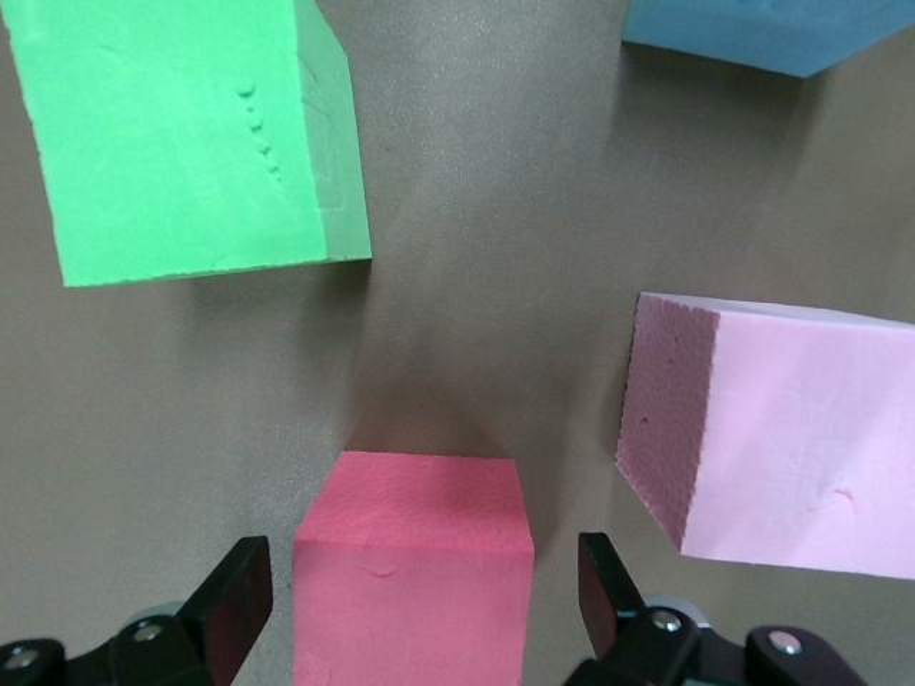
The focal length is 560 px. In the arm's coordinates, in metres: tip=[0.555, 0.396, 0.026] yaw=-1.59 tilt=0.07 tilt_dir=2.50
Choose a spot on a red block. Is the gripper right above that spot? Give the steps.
Red block: pixel (416, 558)
Going straight down, the gripper lands at: (424, 546)
Error right in the image ≈ 0.002 m
Error up in the image ≈ 0.016 m, ignoring height (the point only appears below the landing spot because of the viewpoint)
Image right, in the arm's axes = (cos(yaw), sin(yaw)) = (cos(-1.59), sin(-1.59)) = (-0.019, -1.000)
Image up, in the arm's axes = (-sin(yaw), cos(yaw)) = (1.000, -0.019)
Move = error right × image right + error up × image up = 0.002 × (-0.019, -1.000) + 0.016 × (1.000, -0.019) = (0.016, -0.002) m
New position = tip + move = (0.555, 0.396) + (0.016, -0.002) = (0.571, 0.394) m
Length of the move = √(0.016² + (-0.002)²) = 0.016 m
Lined up (within 0.02 m)? 0.016 < 0.02, so yes
